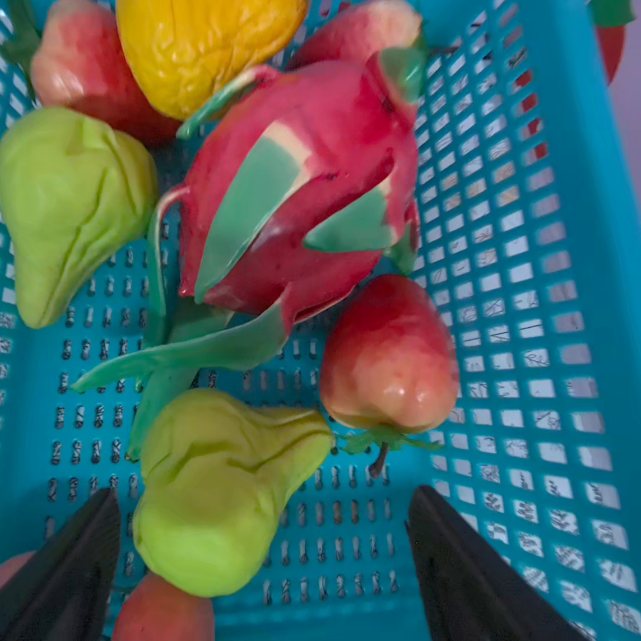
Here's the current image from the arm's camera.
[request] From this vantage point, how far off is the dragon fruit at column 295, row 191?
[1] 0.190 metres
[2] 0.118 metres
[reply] [2]
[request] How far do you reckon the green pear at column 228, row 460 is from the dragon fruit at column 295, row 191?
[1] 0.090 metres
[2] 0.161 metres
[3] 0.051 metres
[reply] [1]
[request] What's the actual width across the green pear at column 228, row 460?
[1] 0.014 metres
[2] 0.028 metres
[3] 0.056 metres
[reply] [3]
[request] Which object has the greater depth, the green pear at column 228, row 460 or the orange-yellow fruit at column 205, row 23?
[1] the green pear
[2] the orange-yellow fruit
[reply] [2]
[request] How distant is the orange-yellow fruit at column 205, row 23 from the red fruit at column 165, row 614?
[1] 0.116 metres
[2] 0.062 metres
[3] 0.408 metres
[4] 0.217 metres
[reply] [4]
